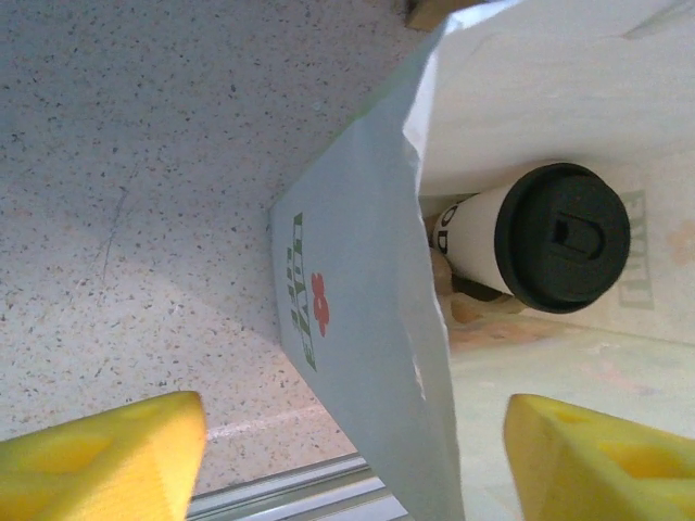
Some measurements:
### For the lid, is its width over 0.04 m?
Yes

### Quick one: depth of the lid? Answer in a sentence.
The distance between the lens and the lid is 0.23 m.

